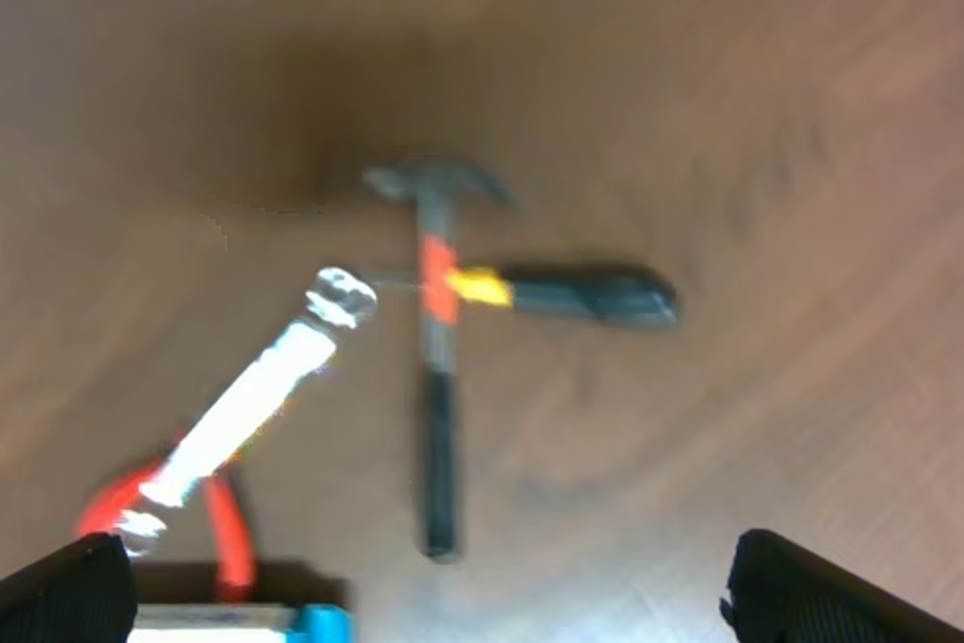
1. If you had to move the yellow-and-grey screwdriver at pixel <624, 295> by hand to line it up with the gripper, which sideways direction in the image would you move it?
Left.
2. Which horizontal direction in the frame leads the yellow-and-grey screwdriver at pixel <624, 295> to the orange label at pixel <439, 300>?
Left.
